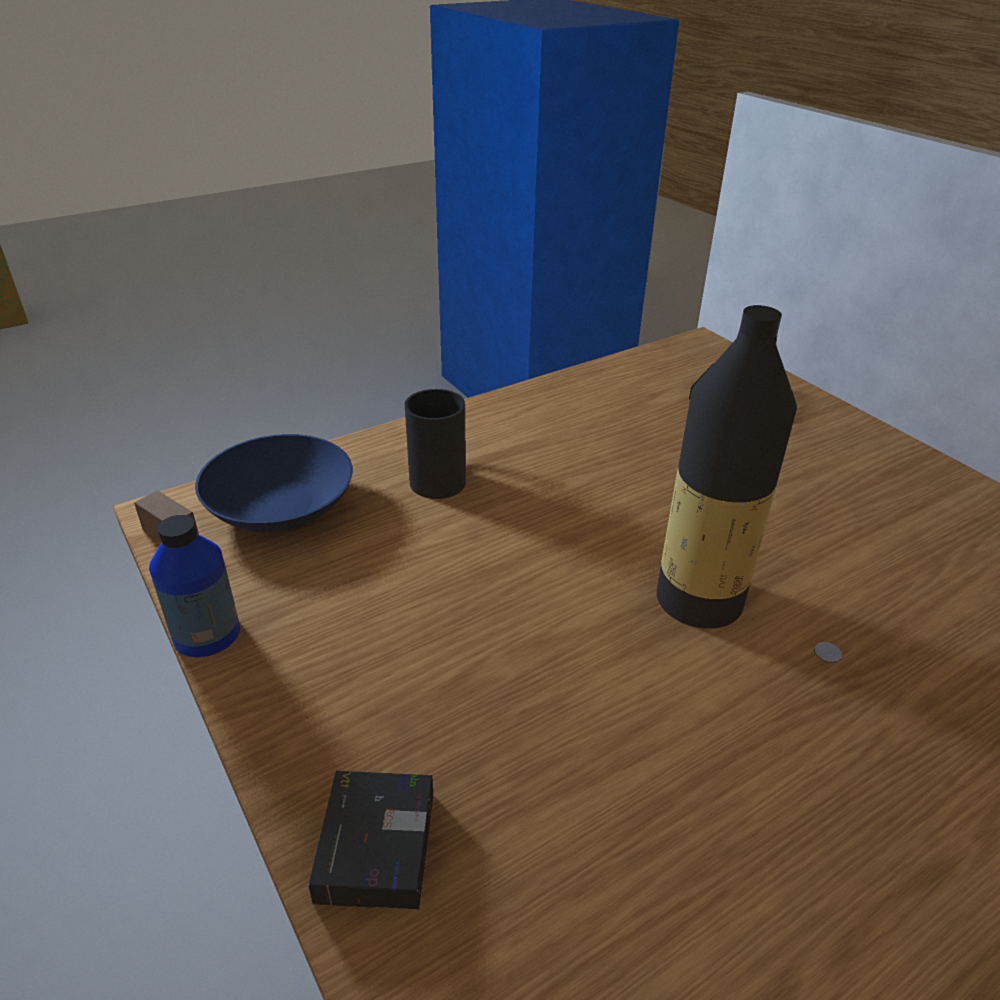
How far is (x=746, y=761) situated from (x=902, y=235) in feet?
2.302

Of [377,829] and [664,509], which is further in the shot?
[664,509]

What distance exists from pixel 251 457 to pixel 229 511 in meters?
0.086

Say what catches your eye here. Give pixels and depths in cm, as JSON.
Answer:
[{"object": "bowl", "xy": [274, 482], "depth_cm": 98.0}]

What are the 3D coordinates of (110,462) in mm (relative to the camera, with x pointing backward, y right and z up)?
(-2648, -1258, 121)

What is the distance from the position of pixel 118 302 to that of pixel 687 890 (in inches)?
147.32

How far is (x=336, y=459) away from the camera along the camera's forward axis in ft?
3.183

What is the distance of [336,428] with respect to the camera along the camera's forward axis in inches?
111.47

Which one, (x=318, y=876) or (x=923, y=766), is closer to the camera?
(x=318, y=876)

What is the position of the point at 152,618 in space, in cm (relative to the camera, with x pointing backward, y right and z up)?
(-209.4, -88.7, -30.3)

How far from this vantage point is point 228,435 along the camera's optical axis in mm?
2786

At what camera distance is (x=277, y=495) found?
961 millimetres

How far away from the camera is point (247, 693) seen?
73.2 cm

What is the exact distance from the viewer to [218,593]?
0.739 m

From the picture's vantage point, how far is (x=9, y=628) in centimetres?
205.9

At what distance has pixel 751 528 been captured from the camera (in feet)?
2.404

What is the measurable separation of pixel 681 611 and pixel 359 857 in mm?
383

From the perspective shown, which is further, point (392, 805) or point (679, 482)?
point (679, 482)
